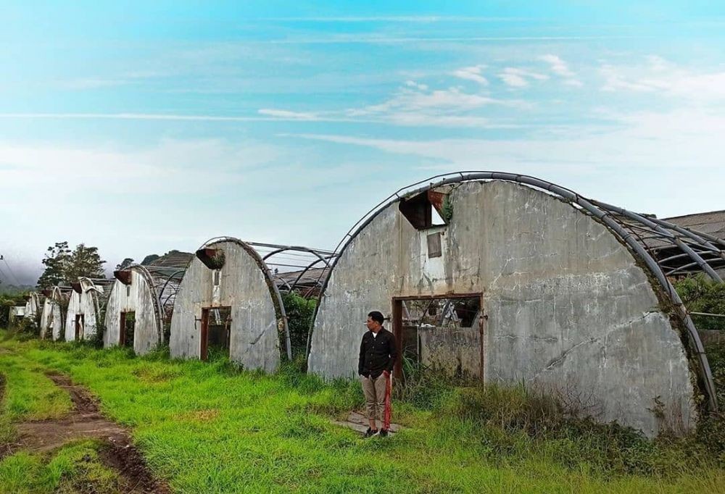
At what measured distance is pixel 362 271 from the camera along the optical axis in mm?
12109

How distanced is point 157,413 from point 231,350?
19.0ft

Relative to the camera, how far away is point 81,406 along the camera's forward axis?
39.7ft

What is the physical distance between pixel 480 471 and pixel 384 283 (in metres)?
5.41

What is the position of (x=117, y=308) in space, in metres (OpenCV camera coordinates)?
(-10.21, 2.59, 25.22)

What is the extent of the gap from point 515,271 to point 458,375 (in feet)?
11.4

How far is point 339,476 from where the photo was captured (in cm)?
654

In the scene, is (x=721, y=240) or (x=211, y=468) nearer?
(x=211, y=468)

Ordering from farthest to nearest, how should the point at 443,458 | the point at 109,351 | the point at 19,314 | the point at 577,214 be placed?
the point at 19,314 > the point at 109,351 > the point at 577,214 > the point at 443,458

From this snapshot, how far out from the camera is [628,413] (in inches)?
295

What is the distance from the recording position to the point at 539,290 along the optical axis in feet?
28.4

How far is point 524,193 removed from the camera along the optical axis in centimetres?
906

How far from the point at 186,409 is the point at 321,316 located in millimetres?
3483

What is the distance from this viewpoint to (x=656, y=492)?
5.45 metres

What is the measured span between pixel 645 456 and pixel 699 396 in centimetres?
92

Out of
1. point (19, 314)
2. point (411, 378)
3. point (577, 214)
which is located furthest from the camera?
point (19, 314)

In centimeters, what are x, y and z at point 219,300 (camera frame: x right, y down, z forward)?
(-406, 153, 1716)

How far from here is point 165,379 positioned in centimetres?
1546

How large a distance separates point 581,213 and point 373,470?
4398 millimetres

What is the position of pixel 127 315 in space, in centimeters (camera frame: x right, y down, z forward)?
(-974, 285, 2511)

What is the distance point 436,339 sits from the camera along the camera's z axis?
12305 mm

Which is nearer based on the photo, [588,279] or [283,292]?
[588,279]

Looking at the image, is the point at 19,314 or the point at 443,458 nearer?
the point at 443,458
